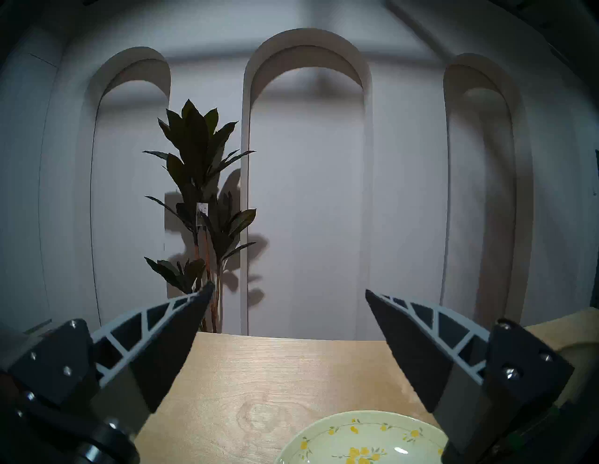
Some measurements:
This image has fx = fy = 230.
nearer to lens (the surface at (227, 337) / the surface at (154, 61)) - The surface at (227, 337)
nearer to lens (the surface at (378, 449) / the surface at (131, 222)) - The surface at (378, 449)
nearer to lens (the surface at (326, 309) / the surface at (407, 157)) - The surface at (407, 157)
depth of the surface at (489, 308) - 1.58 m
